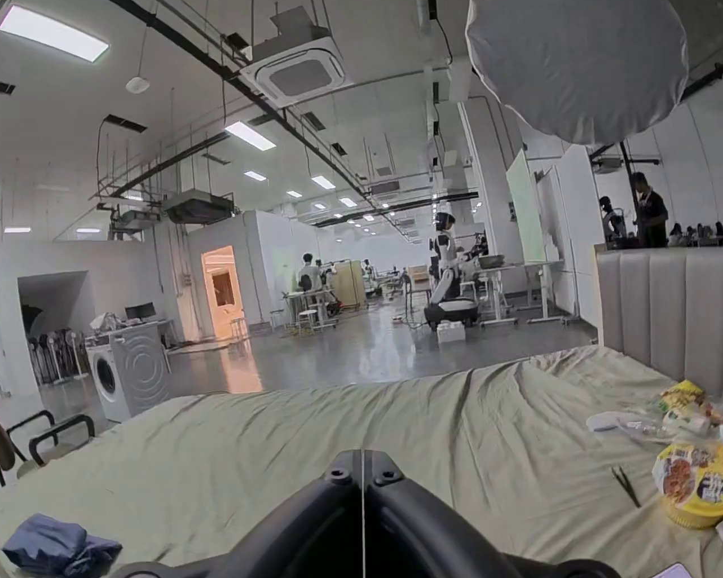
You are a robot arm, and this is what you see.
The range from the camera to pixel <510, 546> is 0.32 m.
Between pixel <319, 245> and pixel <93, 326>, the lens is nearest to pixel <93, 326>.
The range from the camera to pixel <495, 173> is 5.58 m.
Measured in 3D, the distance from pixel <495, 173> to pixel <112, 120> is 7.87 m.
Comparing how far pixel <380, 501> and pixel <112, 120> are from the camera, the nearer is pixel <380, 501>.
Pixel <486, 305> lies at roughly 4.42 m from the camera.
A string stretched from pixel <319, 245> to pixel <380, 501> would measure 7.91 m.
